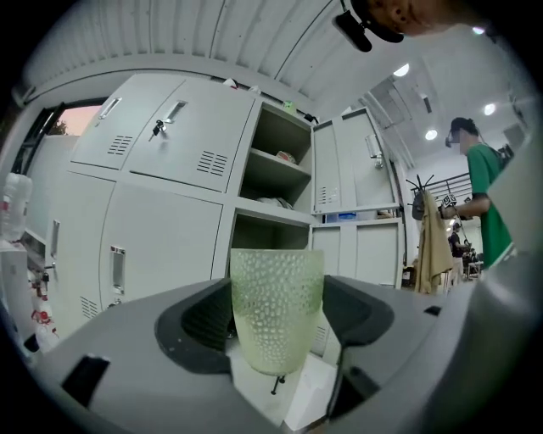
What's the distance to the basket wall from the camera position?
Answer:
The camera can't see the basket wall from here.
